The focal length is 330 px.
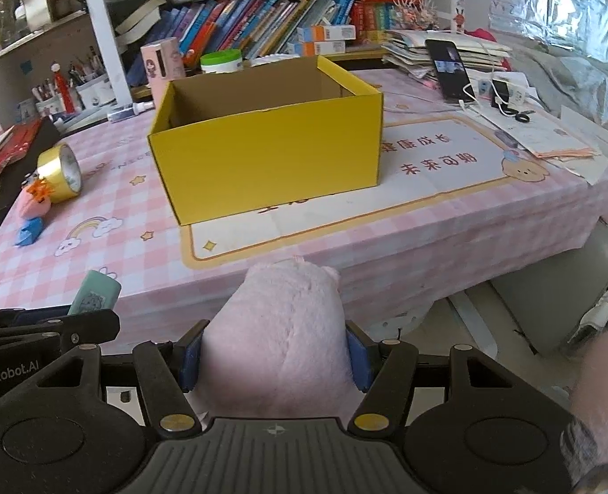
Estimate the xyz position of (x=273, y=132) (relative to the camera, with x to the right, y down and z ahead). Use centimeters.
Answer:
(-2.9, -11.4, 31.5)

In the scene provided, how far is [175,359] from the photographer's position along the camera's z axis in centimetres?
9.2

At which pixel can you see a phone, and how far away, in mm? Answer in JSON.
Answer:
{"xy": [447, 69], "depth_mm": 581}

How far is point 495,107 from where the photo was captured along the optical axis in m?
0.570

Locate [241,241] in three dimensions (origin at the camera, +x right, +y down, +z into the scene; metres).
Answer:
(-0.064, -0.006, 0.340)

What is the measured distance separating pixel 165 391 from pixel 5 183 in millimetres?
724

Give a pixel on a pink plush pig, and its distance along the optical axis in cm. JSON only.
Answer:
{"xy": [281, 335], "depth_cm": 11.1}

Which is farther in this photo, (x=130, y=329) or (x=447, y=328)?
(x=447, y=328)

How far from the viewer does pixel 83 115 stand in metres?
0.733

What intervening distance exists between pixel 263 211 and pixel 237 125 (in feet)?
0.351

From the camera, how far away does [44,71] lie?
711 mm

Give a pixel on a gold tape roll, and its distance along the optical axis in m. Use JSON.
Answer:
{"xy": [60, 173], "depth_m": 0.380}

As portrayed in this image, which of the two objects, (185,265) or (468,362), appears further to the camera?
(185,265)

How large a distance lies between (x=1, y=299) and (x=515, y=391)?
1.599 feet

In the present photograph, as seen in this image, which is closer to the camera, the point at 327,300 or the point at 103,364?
the point at 103,364

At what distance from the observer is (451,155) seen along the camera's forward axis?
448 millimetres

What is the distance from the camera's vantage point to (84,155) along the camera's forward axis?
54.7 centimetres

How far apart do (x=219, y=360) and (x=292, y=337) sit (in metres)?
0.026

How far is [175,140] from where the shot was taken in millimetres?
288

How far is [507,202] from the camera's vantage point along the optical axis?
369 mm

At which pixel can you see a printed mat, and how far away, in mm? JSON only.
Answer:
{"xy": [441, 184], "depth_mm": 397}
